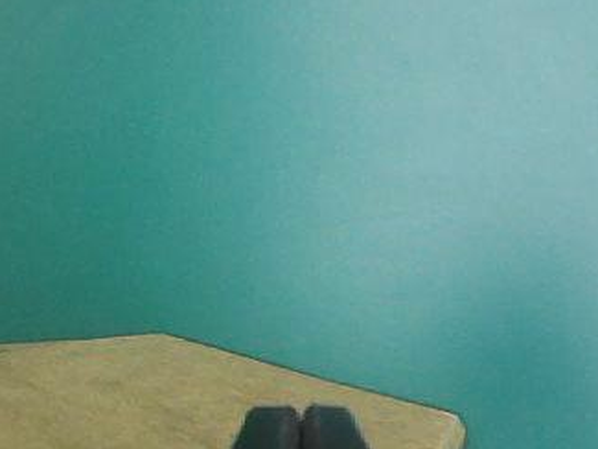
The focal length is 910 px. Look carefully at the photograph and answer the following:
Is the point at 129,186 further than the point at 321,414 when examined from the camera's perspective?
Yes

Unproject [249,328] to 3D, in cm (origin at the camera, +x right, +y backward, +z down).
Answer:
(-1.6, -29.6, 3.4)

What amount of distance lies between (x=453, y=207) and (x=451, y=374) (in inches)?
2.03

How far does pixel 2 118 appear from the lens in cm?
32.4

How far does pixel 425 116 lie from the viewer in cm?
28.5

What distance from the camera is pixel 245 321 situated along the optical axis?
297mm

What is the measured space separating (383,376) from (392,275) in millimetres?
32

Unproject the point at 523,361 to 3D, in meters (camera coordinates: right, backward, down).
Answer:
(0.067, -0.273, 0.041)

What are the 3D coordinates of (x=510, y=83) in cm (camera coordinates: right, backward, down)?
(6.4, -27.9, -4.3)

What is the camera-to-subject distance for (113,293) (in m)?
0.31

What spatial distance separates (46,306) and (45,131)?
0.201 ft

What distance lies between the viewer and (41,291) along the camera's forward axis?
0.32 metres

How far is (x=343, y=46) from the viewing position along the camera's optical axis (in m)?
0.29

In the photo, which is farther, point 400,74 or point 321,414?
point 400,74

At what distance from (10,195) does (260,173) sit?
0.305 feet

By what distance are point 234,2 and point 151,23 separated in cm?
3.0

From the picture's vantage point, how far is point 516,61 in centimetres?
27.9

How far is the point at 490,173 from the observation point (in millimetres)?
279

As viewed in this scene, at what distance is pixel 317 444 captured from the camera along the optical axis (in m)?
0.10

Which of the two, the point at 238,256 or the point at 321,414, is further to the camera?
the point at 238,256

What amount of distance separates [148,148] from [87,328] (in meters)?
0.07
